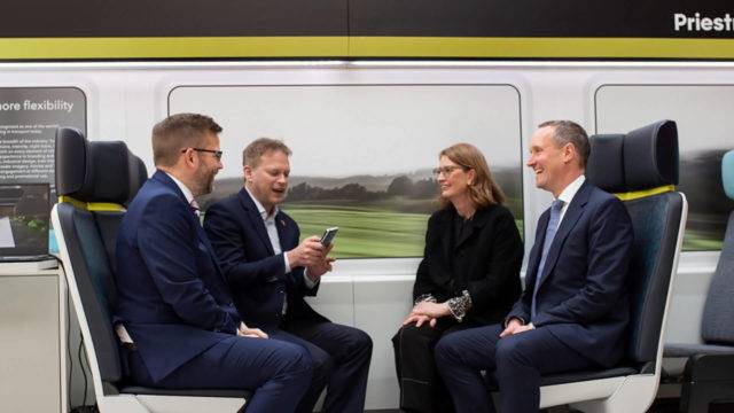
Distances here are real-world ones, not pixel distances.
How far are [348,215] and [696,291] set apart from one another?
1.98m

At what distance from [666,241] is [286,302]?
1.77 m

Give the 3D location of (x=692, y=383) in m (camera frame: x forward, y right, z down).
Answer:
(3.46, 1.50, 0.82)

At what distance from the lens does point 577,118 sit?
4.19 m

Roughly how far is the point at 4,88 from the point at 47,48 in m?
0.37

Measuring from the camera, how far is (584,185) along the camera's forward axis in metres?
3.27

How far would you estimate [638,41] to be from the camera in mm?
3990

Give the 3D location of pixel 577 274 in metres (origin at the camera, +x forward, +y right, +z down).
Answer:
(3.14, 0.88, 0.29)

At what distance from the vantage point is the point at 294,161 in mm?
4086

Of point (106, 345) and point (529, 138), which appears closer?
point (106, 345)

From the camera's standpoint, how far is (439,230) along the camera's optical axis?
3855 mm

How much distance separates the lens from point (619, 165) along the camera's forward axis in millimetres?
3438

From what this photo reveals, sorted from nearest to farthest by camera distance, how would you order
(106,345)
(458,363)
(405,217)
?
(106,345), (458,363), (405,217)

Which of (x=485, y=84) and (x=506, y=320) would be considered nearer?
(x=506, y=320)

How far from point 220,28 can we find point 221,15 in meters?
0.06

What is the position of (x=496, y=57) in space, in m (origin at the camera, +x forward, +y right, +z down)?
(3.96, 0.68, -0.78)

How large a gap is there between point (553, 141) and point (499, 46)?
2.73 ft

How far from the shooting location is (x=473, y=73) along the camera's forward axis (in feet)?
13.6

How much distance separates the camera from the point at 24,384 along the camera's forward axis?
3502 mm

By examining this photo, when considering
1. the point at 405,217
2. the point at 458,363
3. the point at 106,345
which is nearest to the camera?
the point at 106,345

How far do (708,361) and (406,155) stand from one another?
182cm

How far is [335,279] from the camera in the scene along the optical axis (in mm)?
4035
